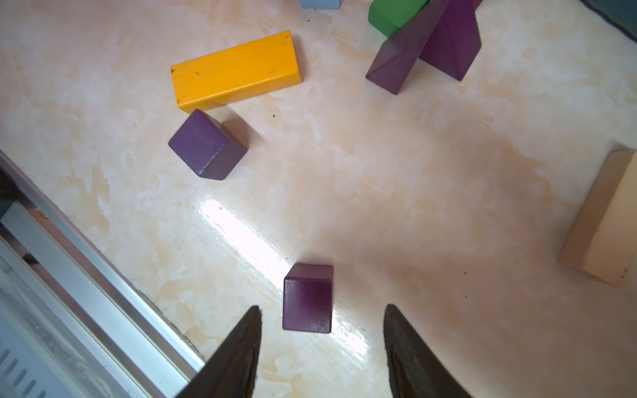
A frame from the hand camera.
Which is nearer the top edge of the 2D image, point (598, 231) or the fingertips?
point (598, 231)
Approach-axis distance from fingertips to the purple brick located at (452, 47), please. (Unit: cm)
roughly 9.9 cm
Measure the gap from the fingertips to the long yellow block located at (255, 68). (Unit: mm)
roughly 150 mm
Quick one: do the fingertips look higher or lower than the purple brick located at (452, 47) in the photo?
lower
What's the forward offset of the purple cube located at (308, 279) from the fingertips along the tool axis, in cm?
roughly 3.4 cm
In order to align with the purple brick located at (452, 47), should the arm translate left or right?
right
